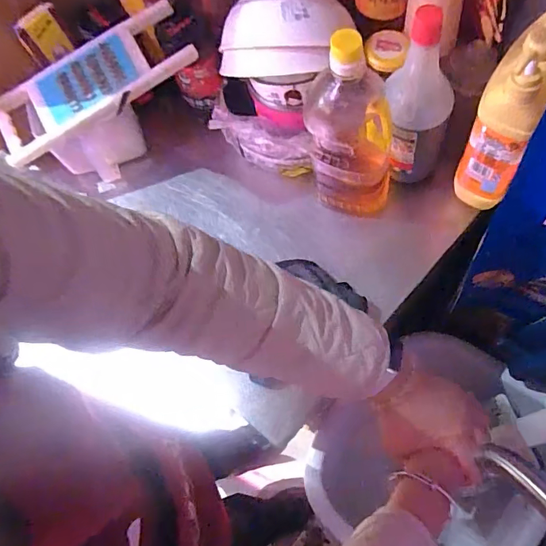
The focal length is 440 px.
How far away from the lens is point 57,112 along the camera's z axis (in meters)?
0.643

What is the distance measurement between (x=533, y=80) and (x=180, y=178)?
1.542 ft

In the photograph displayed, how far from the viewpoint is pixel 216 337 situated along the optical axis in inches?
14.46

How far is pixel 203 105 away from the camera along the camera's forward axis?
70.7 cm

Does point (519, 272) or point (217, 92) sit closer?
point (519, 272)

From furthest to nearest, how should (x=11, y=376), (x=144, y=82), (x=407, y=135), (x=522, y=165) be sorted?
1. (x=144, y=82)
2. (x=407, y=135)
3. (x=522, y=165)
4. (x=11, y=376)

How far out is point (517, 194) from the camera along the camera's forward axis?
42.0 cm

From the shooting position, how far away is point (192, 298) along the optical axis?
0.348 meters

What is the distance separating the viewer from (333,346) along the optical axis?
36.3cm

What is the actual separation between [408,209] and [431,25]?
22.7 centimetres

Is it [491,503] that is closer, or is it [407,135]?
[407,135]

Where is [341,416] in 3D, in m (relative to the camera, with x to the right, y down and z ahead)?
(0.139, 0.288, 0.838)

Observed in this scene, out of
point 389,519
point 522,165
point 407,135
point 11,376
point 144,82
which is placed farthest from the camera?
point 144,82

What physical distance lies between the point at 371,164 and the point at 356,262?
5.35 inches

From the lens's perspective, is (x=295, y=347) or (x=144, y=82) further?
(x=144, y=82)

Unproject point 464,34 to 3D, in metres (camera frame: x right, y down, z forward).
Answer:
(0.245, -0.296, 0.556)

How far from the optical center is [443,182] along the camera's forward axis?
1.945ft

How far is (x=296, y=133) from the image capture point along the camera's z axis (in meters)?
0.605

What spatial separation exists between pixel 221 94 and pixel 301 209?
19.7cm

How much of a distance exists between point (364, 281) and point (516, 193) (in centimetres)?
23.0

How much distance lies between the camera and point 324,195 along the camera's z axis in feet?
2.012

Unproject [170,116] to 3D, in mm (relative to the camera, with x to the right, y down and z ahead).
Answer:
(-145, -235, 776)

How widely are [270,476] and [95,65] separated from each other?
3.361 feet
